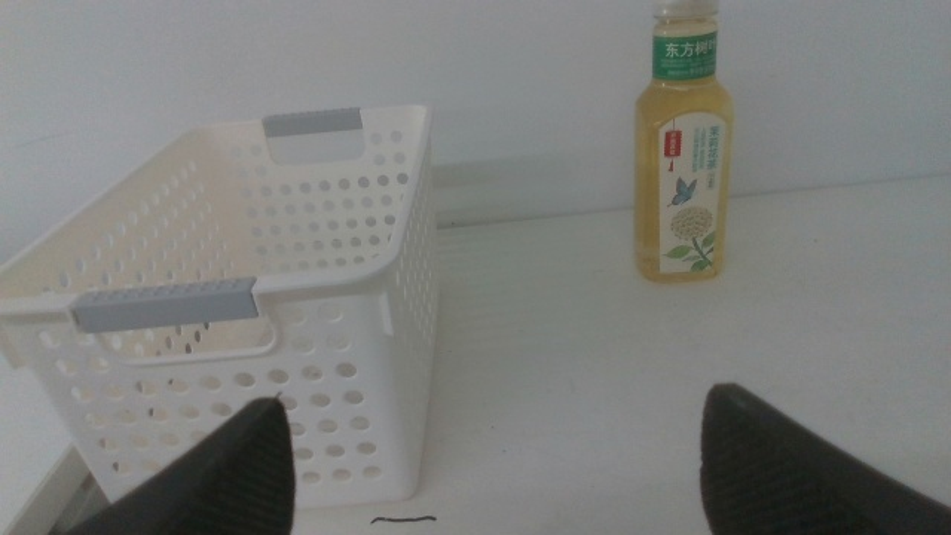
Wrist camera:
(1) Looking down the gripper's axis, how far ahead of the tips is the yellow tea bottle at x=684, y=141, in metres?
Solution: 0.341 metres.
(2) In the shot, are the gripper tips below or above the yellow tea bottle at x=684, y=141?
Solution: Below.
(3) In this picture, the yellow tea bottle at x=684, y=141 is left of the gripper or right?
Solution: Right.
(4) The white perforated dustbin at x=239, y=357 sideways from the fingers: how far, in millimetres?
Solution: Left: 103 millimetres.
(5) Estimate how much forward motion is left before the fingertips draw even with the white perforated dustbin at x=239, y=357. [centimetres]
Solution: 15.0 centimetres.
